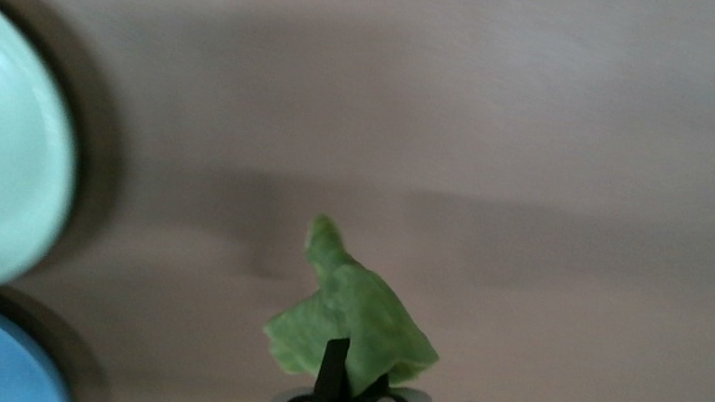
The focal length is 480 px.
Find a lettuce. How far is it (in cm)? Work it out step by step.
Pixel: (350, 325)
Edges: (284, 369), (385, 282)
Size in pixels = √((385 − 284)² + (369 − 282)²) = 133 px
True size ≈ 5.0 cm
Distance from the camera = focal length × true size ÷ size in pixels = 480 × 5.0 ÷ 133 = 18.0 cm
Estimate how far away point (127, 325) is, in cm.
33.3
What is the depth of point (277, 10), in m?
0.273
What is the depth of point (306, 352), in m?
0.171
